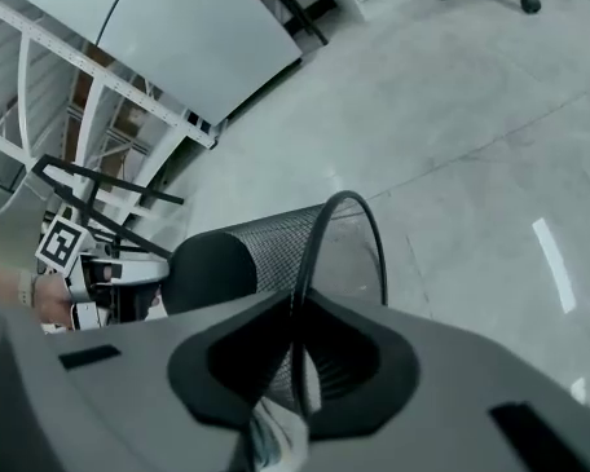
Prompt: Roughly how far is the spot at x=254, y=148 from the spot at x=435, y=299 in the actual scene, in cm?
Response: 64.9 centimetres

Prompt: Which has more distance from the camera: the spot at x=254, y=148 or the spot at x=435, y=299?
Response: The spot at x=254, y=148

Prompt: Camera distance of the spot at x=210, y=150, in cm?
Response: 88.2 centimetres

